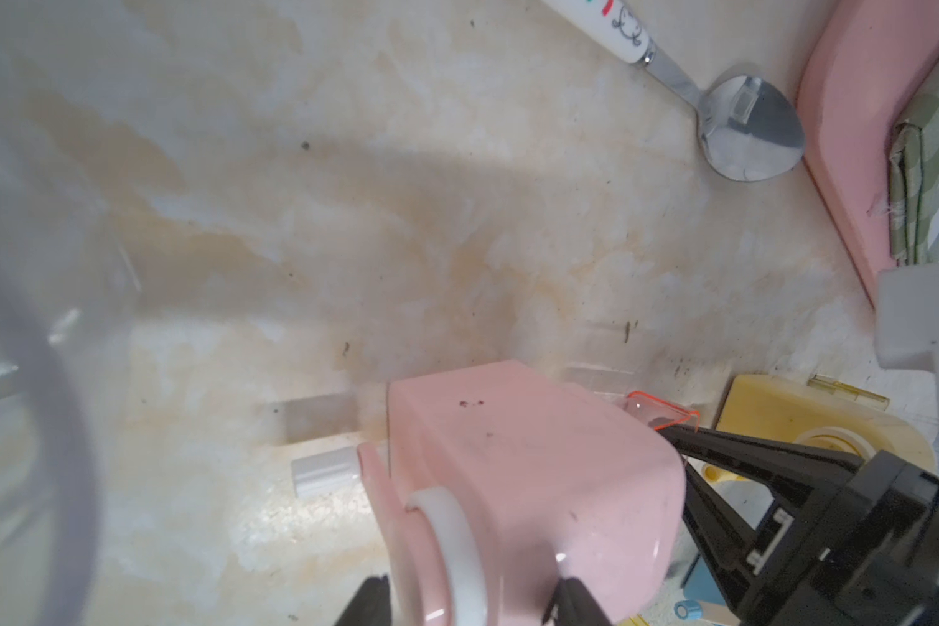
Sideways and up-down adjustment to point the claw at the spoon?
About 5.0 inches to the right and 3.3 inches up.
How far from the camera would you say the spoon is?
Estimated at 6.9 inches.
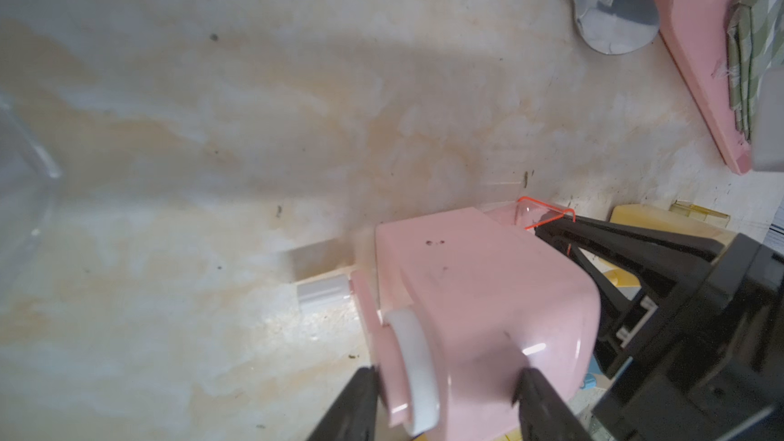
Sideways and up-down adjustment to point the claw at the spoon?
About 3.7 inches to the right and 3.9 inches up.
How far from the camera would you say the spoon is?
Estimated at 6.2 inches.
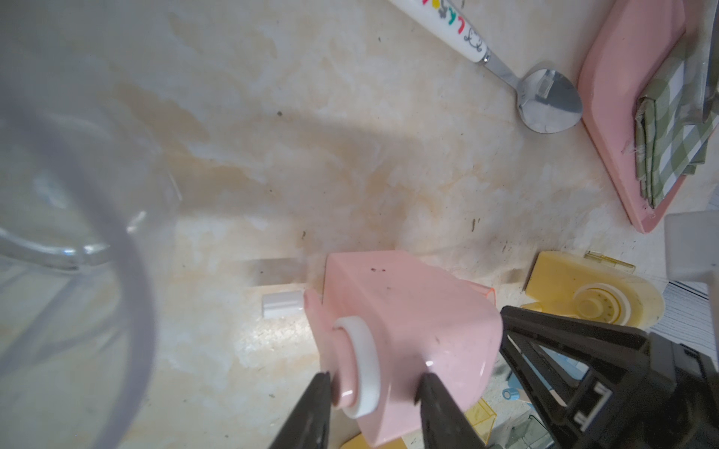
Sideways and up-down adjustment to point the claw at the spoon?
About 5.0 inches to the right and 3.5 inches up.
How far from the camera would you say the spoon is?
Estimated at 6.8 inches.
